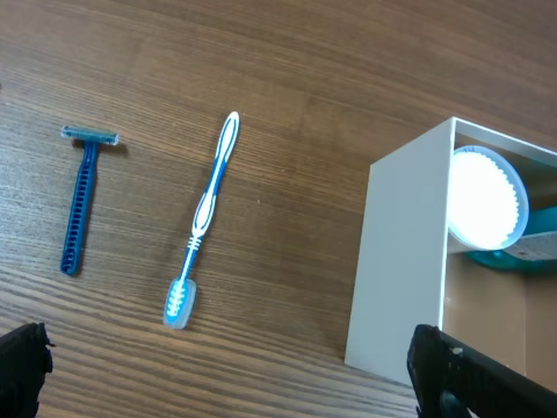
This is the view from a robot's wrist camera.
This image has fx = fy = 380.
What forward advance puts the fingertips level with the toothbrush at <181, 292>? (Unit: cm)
15.0 cm
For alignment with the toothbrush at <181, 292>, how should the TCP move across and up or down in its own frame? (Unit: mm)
left: 35 mm, then down: 102 mm
